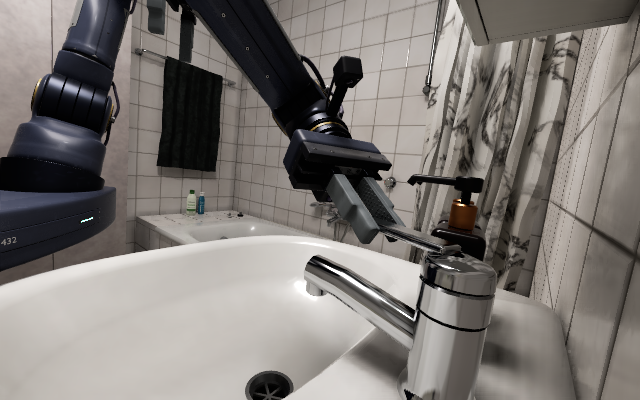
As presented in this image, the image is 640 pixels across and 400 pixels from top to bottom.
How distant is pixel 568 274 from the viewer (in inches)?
14.28

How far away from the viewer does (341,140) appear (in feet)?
1.018

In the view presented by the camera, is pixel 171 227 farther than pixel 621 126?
Yes

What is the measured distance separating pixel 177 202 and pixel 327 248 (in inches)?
72.46

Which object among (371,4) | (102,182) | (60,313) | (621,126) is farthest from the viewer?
(371,4)

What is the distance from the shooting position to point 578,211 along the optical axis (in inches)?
15.09

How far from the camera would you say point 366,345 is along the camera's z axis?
0.837ft

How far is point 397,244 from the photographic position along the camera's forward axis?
153.0 cm

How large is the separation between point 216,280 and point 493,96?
68.9 cm

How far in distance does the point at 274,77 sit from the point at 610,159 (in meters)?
0.350

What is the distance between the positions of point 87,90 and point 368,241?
66.8cm

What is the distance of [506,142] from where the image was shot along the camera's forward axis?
24.16 inches

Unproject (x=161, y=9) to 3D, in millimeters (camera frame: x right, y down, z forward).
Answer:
(-232, -279, 405)

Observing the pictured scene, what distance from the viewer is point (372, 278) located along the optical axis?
501 mm

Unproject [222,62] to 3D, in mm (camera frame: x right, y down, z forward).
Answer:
(-766, -1081, 2173)

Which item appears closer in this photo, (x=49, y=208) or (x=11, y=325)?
(x=11, y=325)

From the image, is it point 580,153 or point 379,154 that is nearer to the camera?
point 379,154

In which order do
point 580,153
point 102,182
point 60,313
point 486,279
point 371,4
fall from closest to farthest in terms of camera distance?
point 486,279 → point 60,313 → point 580,153 → point 102,182 → point 371,4

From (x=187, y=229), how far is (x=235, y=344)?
1.445 meters

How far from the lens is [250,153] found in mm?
2290

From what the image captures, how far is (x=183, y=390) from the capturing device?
31.9cm

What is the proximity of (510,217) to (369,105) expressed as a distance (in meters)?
1.131

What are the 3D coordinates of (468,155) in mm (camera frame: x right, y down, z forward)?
(359, -107, 668)
